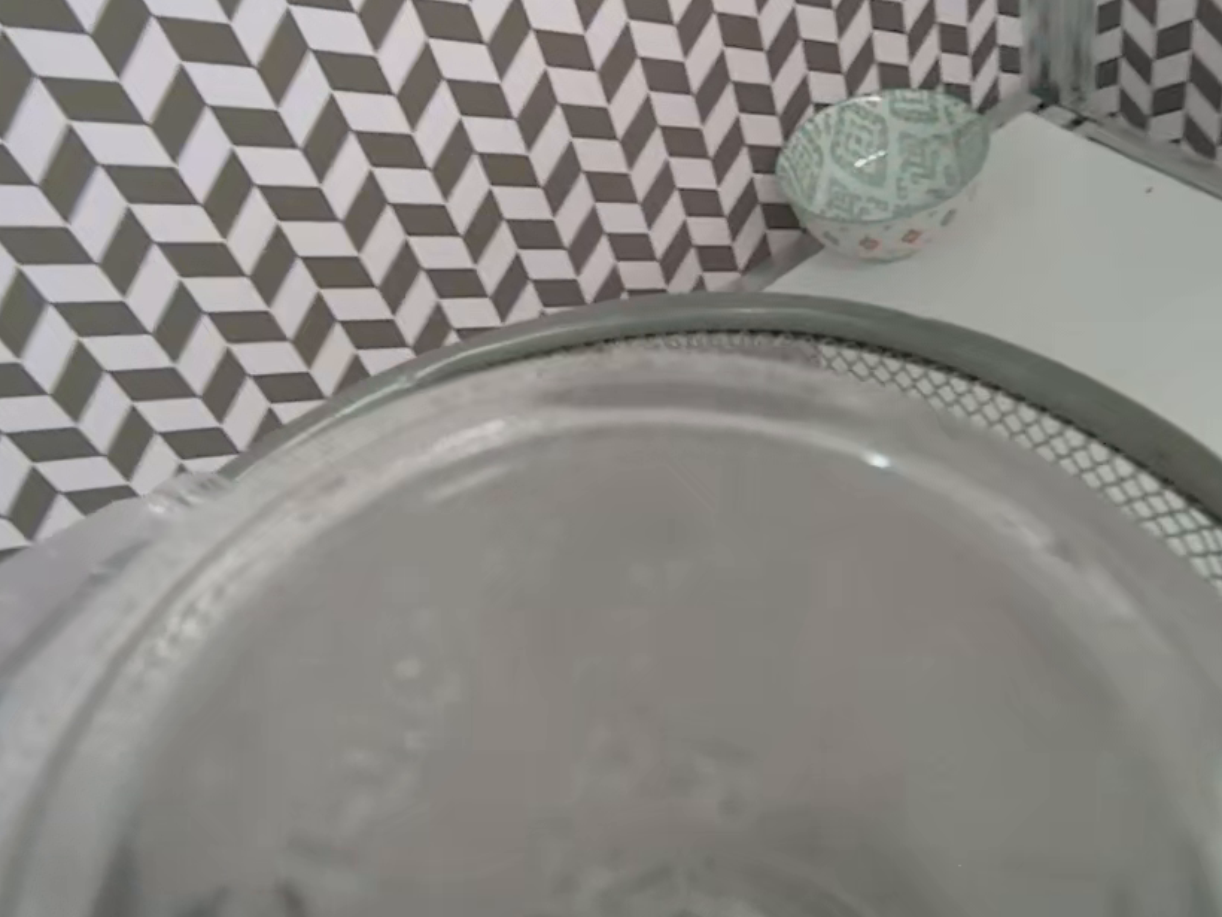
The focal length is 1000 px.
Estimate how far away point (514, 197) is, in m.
0.467
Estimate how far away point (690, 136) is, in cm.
49.5
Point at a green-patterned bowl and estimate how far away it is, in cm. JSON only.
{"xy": [885, 176], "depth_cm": 52.8}
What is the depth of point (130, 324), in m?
0.415
